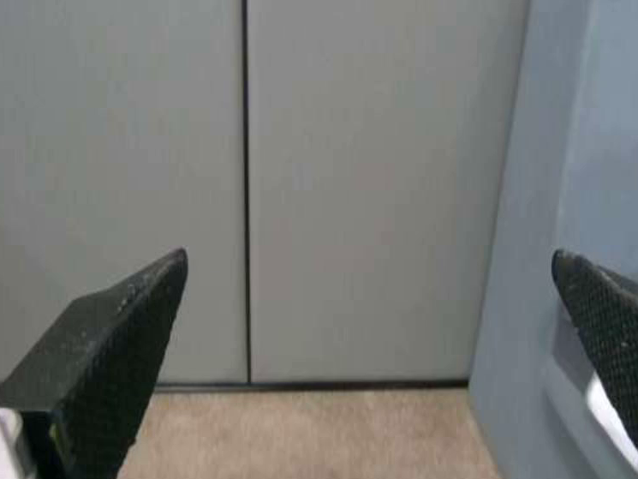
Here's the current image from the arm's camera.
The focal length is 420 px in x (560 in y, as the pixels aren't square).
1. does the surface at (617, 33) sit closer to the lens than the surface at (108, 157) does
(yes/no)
yes
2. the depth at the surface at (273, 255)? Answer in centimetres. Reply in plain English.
It's about 75.6cm away.
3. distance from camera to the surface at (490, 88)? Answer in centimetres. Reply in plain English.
I'd estimate 69.2cm.
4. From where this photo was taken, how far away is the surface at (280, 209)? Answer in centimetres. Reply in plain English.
72.9cm, roughly.
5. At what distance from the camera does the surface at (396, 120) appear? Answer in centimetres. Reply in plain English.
Around 69.7cm.
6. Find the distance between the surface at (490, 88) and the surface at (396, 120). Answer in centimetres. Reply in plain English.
Roughly 16.3cm.
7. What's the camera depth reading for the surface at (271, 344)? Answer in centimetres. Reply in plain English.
Estimated at 81.5cm.
